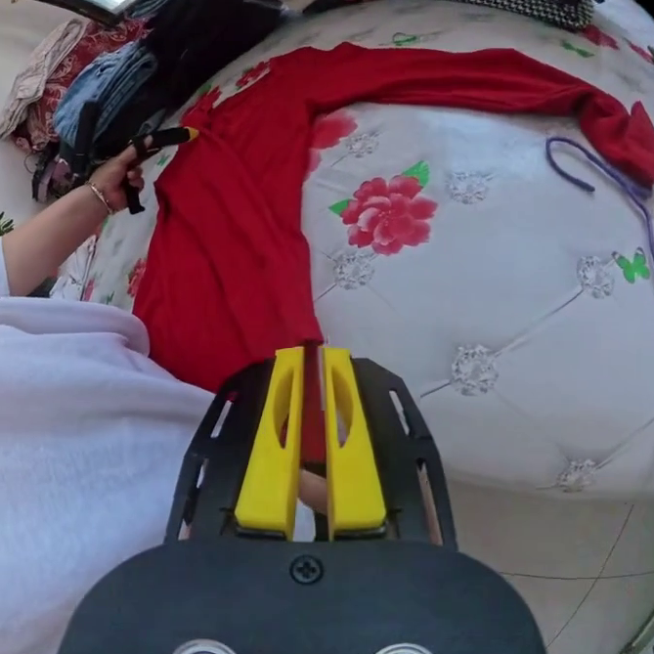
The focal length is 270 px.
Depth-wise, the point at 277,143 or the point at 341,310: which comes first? the point at 341,310
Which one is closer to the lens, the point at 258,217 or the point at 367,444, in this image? the point at 367,444
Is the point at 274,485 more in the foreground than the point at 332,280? yes
